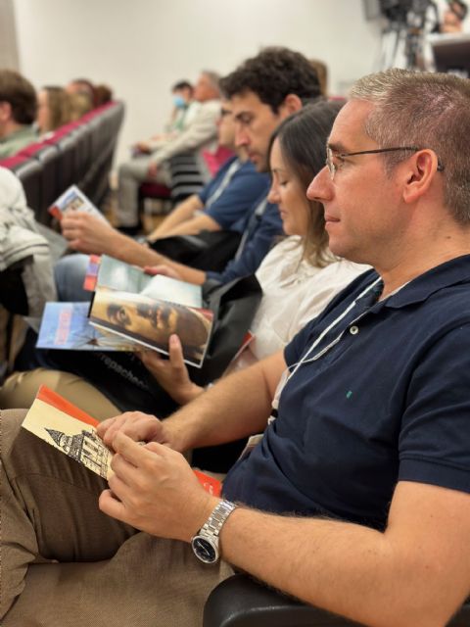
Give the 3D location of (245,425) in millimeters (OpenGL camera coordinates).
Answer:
(21, -230, -1439)

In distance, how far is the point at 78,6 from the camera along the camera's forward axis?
32.5 ft

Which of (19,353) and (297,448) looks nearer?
(297,448)

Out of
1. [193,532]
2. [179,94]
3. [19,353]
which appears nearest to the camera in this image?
[193,532]

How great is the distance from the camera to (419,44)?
24.1ft

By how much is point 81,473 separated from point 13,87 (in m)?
3.19

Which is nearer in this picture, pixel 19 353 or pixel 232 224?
pixel 19 353

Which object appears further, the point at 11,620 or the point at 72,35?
the point at 72,35

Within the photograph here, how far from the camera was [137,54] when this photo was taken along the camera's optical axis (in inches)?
397

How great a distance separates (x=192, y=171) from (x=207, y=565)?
13.5 ft

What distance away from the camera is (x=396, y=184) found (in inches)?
40.7

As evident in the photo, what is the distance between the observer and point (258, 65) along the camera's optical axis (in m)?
2.40

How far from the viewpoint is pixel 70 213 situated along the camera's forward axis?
2.34 m

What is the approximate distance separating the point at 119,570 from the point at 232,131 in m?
2.54

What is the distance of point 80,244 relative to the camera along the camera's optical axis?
234 centimetres

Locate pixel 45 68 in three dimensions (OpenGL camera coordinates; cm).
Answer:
(-277, 358, -1027)

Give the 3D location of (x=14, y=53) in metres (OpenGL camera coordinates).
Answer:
(-2.86, 3.37, -9.10)

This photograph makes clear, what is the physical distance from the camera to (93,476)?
115cm

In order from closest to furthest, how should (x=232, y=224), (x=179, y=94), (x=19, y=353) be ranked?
1. (x=19, y=353)
2. (x=232, y=224)
3. (x=179, y=94)

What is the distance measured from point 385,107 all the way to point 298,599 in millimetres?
713

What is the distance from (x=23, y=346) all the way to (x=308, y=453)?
4.07 feet

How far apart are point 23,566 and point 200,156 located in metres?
4.42

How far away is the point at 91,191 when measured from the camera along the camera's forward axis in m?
5.16
